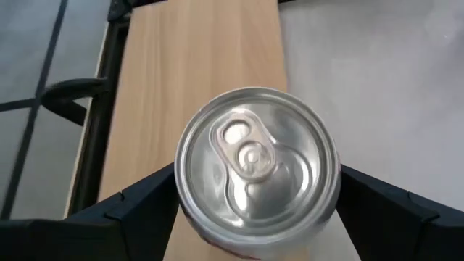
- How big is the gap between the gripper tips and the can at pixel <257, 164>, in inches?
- That's about 1.0 in.
